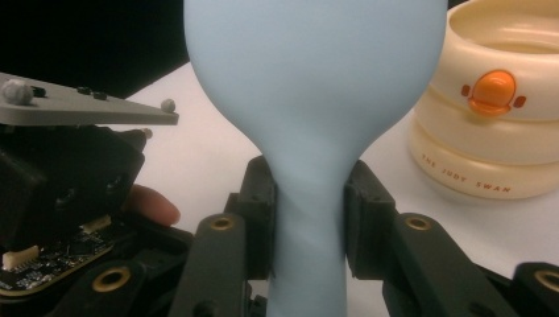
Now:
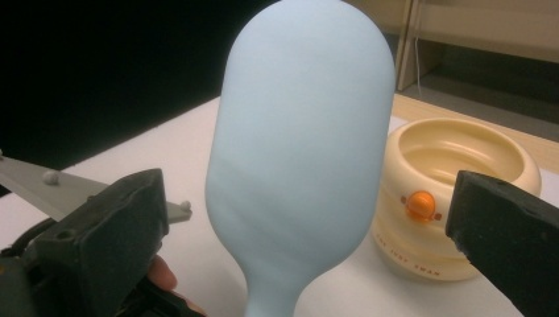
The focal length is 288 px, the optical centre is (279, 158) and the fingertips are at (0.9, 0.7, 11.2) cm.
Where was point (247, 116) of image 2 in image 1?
out of view
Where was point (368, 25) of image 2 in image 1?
out of view
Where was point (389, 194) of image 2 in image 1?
[440, 94]
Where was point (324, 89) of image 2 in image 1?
out of view
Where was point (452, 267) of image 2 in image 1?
[530, 177]
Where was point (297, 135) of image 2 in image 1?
out of view
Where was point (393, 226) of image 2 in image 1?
[445, 137]
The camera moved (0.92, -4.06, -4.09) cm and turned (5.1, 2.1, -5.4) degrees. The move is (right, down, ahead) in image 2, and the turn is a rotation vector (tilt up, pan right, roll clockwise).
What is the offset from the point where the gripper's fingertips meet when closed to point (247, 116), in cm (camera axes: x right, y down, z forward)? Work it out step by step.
Same point in image 1: out of view, so can't triangulate
Depth by eye: about 10.6 cm
Right of the camera = (x - centre x) * depth / focal length = (247 - 279) * 10.6 / 288 = -1.2 cm
Down from the camera = (y - centre y) * depth / focal length = (116 - 158) * 10.6 / 288 = -1.5 cm
Offset = (right, down, depth) - fingertips = (-1.2, -1.5, 10.6) - (0.9, 0.7, 11.2) = (-2.1, -2.2, -0.6) cm
Between the fingers? no
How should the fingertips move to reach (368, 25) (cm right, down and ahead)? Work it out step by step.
Same point in image 1: out of view, so can't triangulate
Depth by eye: about 10.7 cm
Right of the camera = (x - centre x) * depth / focal length = (368 - 279) * 10.7 / 288 = 3.3 cm
Down from the camera = (y - centre y) * depth / focal length = (25 - 158) * 10.7 / 288 = -4.9 cm
Offset = (right, down, depth) - fingertips = (3.3, -4.9, 10.7) - (0.9, 0.7, 11.2) = (2.4, -5.6, -0.5) cm
Between the fingers? no
